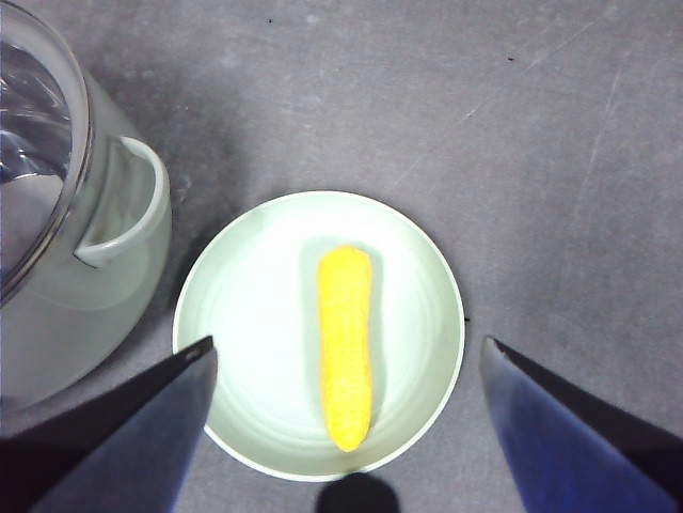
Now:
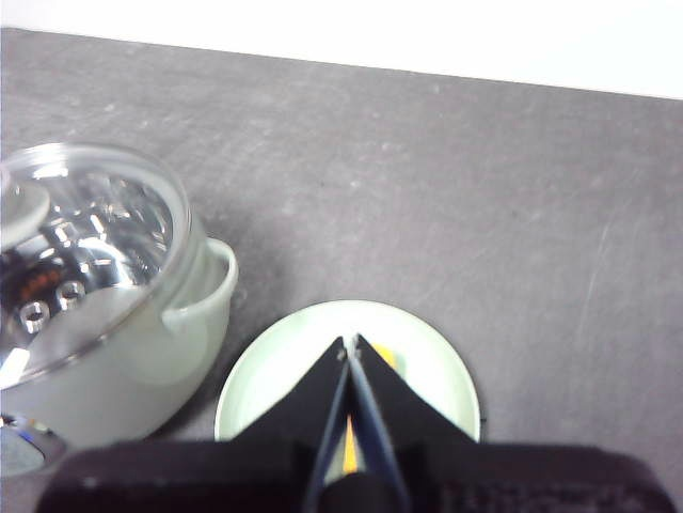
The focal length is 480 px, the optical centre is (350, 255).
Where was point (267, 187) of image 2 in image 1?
[198, 27]
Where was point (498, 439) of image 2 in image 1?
[482, 339]
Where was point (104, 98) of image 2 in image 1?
out of view
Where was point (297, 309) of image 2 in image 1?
[253, 203]
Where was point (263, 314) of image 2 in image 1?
[213, 206]
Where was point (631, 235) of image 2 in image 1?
[645, 85]
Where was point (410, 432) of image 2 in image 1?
on the gripper
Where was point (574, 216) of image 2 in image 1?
[582, 59]
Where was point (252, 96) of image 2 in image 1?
out of view
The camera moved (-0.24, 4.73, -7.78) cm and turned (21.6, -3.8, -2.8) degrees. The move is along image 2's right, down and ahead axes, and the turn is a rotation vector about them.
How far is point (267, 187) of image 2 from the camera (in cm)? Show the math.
Match in image 1: (198, 27)
Lens distortion: small
Without the rotation = (198, 27) rotated by (-21.6, 3.8, 2.8) degrees = (251, 220)
Shift in y = 220 − 187 = 33 px
Pixels from centre = 220 − 255 = -35 px
Depth = (focal length × move down − pixels from centre × move ahead) / shift = (480 × 4.73 − (-35) × (-7.78)) / 33 = (2270.4 − 272.3) / 33 = 1998.1 / 33 = 60.5 cm
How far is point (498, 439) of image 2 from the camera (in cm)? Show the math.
Match in image 1: (482, 339)
Lens distortion: small
Without the rotation = (482, 339) rotated by (-21.6, 3.8, 2.8) degrees = (532, 563)
Shift in y = 563 − 439 = 124 px
Pixels from centre = 563 − 255 = 308 px
Depth = (focal length × move down − pixels from centre × move ahead) / shift = (480 × 4.73 − 308 × (-7.78)) / 124 = (2270.4 − (-2396.24)) / 124 = 4666.64 / 124 = 37.6 cm
